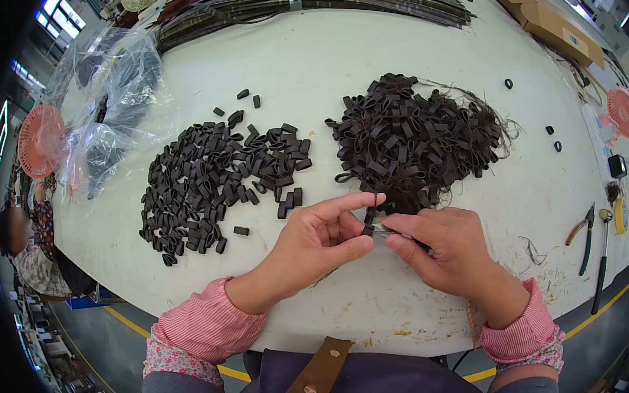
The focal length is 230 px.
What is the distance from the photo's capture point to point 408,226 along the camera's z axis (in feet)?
0.630

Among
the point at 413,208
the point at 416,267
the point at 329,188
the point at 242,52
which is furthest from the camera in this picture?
the point at 242,52

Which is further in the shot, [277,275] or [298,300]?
[298,300]

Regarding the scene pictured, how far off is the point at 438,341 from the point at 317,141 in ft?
1.054

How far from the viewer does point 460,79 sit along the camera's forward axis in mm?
297

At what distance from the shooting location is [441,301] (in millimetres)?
235

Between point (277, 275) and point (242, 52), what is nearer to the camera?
point (277, 275)

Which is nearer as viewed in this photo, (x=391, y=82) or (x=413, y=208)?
(x=413, y=208)

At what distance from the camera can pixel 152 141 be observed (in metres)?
0.327

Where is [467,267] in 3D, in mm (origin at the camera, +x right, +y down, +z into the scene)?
(136, 66, 163)

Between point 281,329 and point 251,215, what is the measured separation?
157 millimetres

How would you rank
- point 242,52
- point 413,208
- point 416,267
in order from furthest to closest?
point 242,52
point 413,208
point 416,267

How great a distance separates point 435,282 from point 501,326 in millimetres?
117

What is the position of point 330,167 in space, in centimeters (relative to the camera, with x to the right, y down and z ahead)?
(2.1, -3.7, 29.4)

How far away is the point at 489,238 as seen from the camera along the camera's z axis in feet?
0.793

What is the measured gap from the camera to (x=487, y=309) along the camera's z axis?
0.171 meters

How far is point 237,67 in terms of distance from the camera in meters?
0.379

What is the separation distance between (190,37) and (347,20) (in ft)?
1.356

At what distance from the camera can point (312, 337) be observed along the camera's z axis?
0.248 metres

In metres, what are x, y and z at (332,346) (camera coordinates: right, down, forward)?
(0.015, 0.162, 0.207)

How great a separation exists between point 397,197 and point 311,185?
0.110 metres

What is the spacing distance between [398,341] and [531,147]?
0.386 meters

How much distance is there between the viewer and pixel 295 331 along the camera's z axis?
0.255 meters
